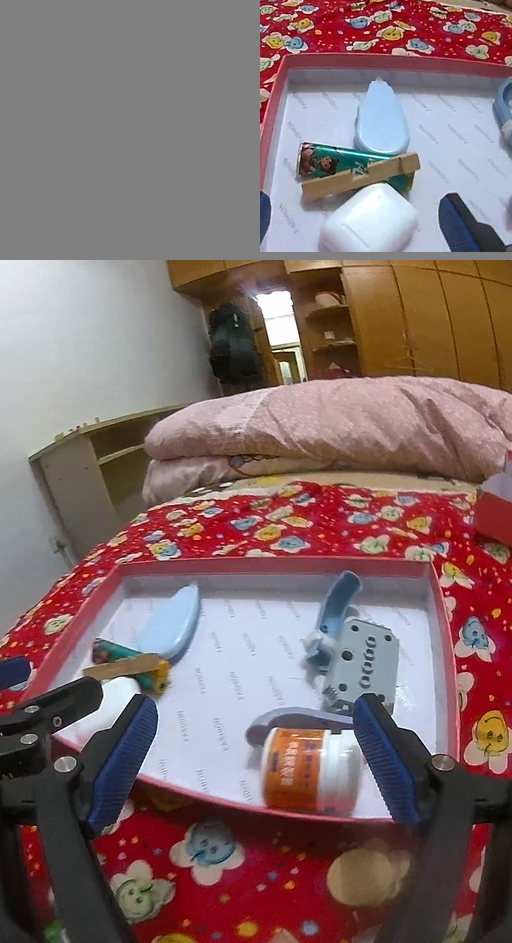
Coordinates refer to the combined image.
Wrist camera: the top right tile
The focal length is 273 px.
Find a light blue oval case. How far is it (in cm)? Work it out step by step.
Location: (381, 118)
Edges: (356, 115), (406, 119)
Apparent size = sqrt((406 - 356)^2 + (119 - 115)^2) = 50 px
Physical size: about 3.9 cm
Distance from the camera = focal length * physical size / apparent size = 273 * 3.9 / 50 = 21.3 cm
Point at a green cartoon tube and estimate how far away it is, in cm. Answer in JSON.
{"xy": [320, 161], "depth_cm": 18.1}
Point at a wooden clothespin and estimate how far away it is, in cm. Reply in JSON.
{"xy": [360, 178], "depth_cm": 16.7}
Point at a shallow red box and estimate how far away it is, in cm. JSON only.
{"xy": [276, 83], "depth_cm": 20.4}
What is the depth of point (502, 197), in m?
0.182
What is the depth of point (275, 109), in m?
0.203
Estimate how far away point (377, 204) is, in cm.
15.8
